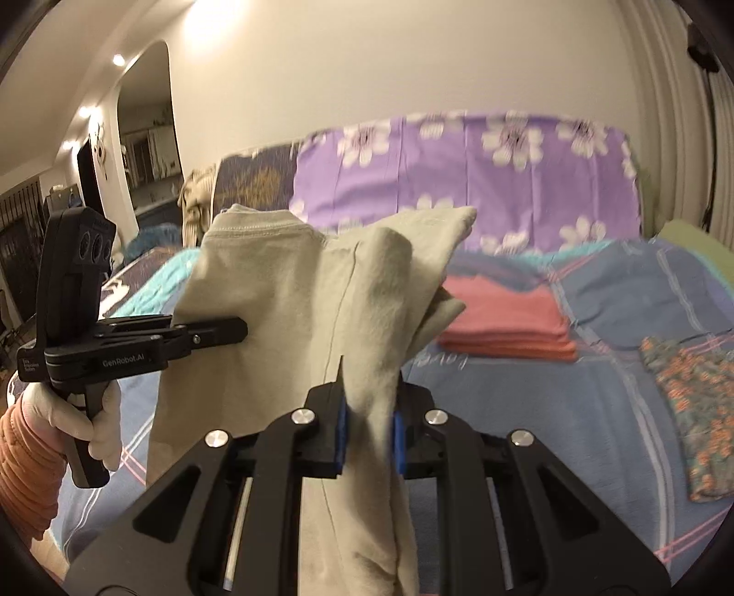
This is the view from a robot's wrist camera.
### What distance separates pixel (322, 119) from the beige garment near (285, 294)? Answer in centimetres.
About 128.5 centimetres

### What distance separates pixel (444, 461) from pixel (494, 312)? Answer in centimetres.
About 34.2 centimetres

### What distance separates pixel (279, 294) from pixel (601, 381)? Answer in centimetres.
About 36.0 centimetres

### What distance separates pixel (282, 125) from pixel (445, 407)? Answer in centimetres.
About 144.5 centimetres

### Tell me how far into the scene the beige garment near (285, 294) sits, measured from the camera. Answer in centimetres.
About 16.2 centimetres

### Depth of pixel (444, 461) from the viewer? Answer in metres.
About 0.061 metres

